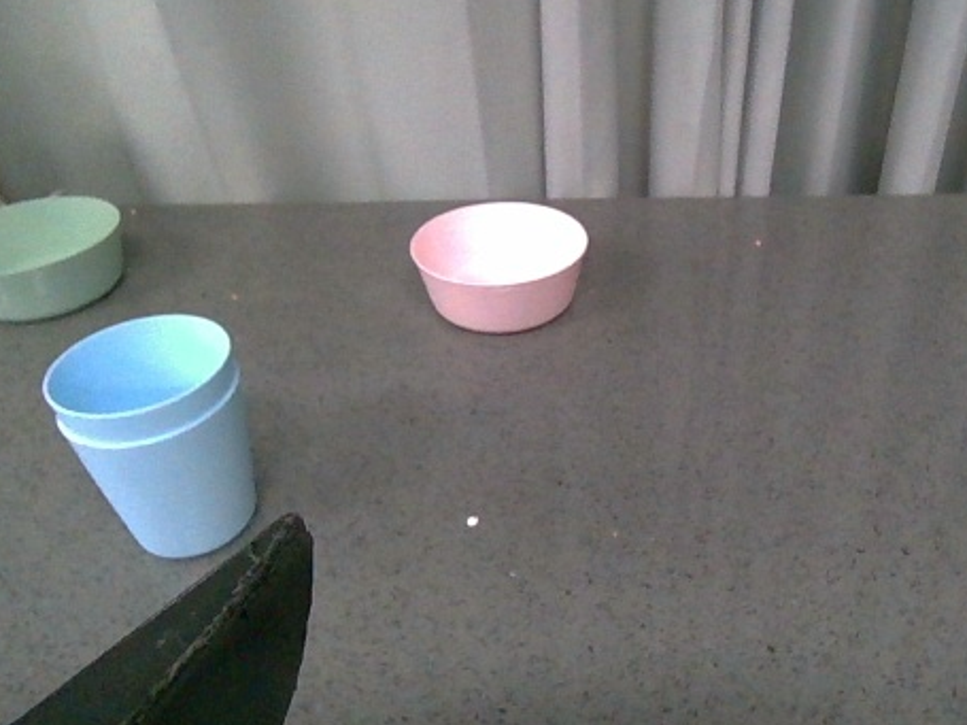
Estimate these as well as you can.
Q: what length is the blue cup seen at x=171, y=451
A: 115 millimetres.
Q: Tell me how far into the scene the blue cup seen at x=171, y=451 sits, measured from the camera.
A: 364 millimetres.
